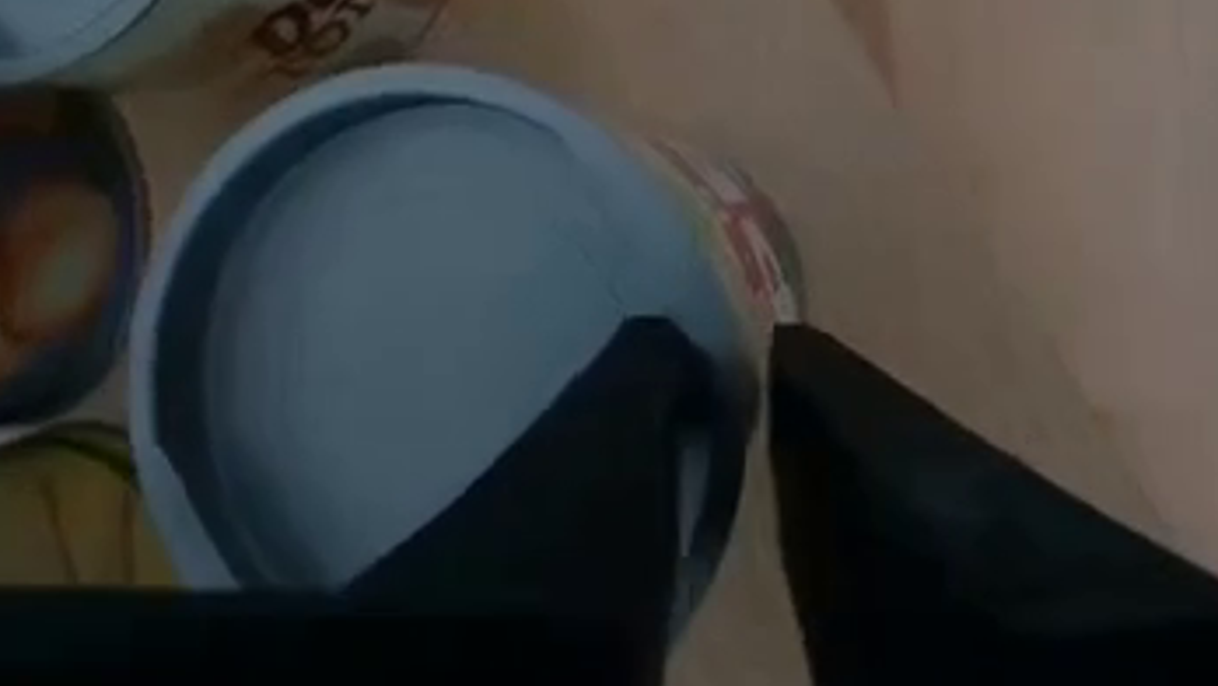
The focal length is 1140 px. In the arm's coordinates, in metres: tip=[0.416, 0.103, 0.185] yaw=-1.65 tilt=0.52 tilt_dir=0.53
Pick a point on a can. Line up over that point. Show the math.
Can: at (432, 327)
Where the gripper would land: (918, 310)
Offset right in the image ≈ -0.030 m
Offset up in the image ≈ 0.006 m
Image right, in the arm's axes = (cos(yaw), sin(yaw)) = (cos(-1.65), sin(-1.65)) = (-0.079, -0.997)
Image up, in the arm's axes = (-sin(yaw), cos(yaw)) = (0.997, -0.079)
Move = offset right · image right + offset up · image up = -0.030 · (-0.079, -0.997) + 0.006 · (0.997, -0.079) = (0.008, 0.029) m
New position = tip + move = (0.416, 0.103) + (0.008, 0.029) = (0.424, 0.132) m
Length of the move = √(0.008² + 0.029²) = 0.030 m
Lined up before the move (within 0.02 m)? 0.030 ≥ 0.02, so no
